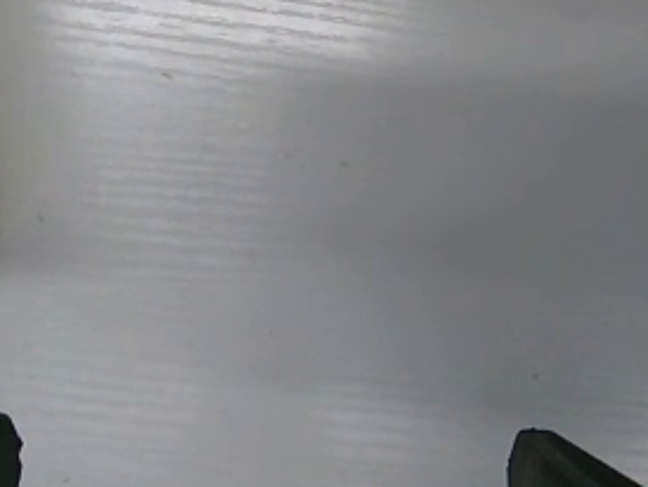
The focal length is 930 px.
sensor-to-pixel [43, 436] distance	30 centimetres
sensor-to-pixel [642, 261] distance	26 centimetres
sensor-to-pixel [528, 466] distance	13 centimetres
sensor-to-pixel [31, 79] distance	27 centimetres
